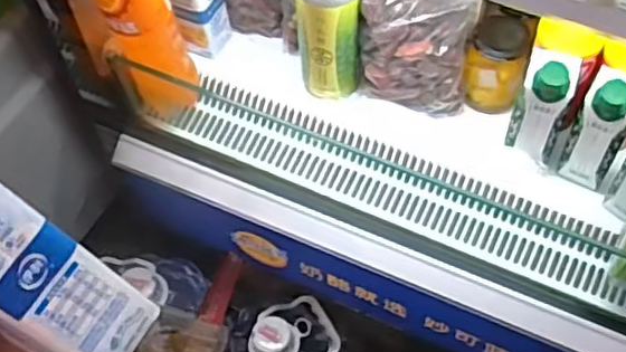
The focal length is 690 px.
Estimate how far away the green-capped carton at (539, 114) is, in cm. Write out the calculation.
Edge pixels: (564, 54), (529, 159)
Real span ≈ 11.1 cm
Apparent span = √((564 - 529)² + (159 - 54)²) = 111 px
Depth = focal length · real span / apparent span = 690 · 11.1 / 111 = 69.0 cm
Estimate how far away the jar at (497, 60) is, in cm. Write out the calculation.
Edge pixels: (510, 10), (483, 113)
Real span ≈ 11.8 cm
Apparent span = √((510 - 483)² + (113 - 10)²) = 106 px
Depth = focal length · real span / apparent span = 690 · 11.8 / 106 = 76.8 cm
